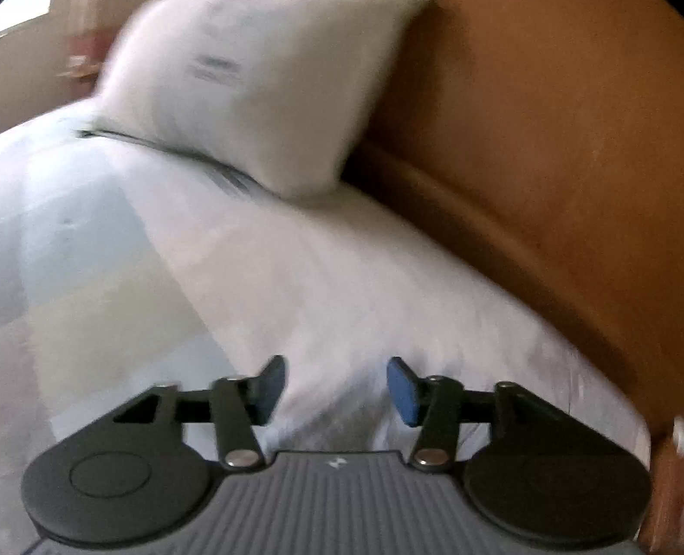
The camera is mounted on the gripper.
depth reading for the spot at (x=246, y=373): 23 cm
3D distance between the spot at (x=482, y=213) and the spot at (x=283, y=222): 25 cm
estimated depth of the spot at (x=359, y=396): 20 cm
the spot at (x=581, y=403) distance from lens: 27 cm
